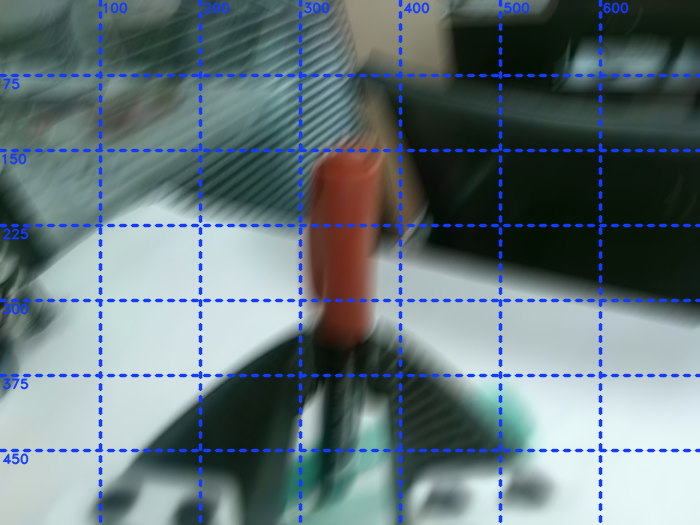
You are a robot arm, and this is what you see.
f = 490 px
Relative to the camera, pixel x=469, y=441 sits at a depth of 3.6 in.
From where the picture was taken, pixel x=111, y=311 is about 21.4 in away.
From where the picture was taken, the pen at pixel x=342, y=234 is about 4.5 in away.
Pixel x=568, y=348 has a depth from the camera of 16.4 in.
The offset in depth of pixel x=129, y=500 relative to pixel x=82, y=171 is -25.3 in.
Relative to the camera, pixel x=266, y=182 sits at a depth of 39.4 in.
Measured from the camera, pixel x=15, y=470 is 15.8 in away.
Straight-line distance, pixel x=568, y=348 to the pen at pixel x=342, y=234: 14.1 in.
